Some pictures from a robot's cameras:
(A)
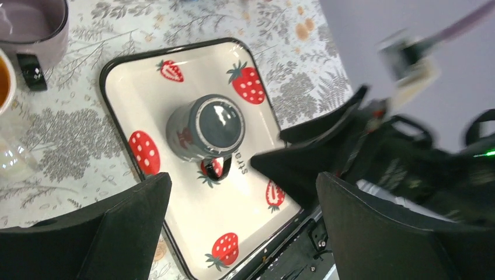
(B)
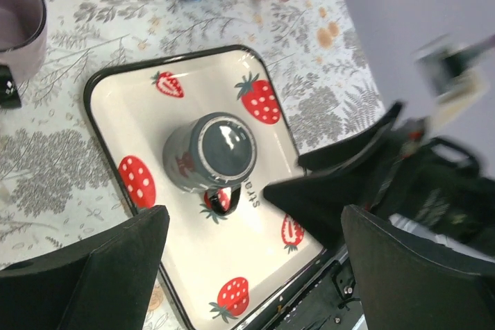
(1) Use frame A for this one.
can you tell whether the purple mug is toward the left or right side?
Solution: left
